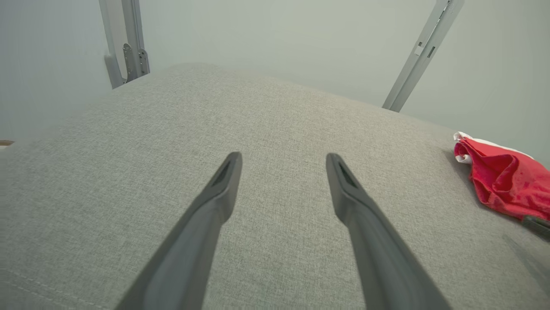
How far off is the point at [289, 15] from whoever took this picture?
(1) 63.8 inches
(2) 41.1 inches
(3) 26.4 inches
3
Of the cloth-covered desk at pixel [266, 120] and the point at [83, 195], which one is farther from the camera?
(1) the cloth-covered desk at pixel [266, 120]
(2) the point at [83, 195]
1
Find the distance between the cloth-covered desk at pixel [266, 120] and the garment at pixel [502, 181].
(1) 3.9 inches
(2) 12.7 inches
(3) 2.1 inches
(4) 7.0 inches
2
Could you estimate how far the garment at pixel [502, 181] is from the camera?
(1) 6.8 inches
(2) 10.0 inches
2
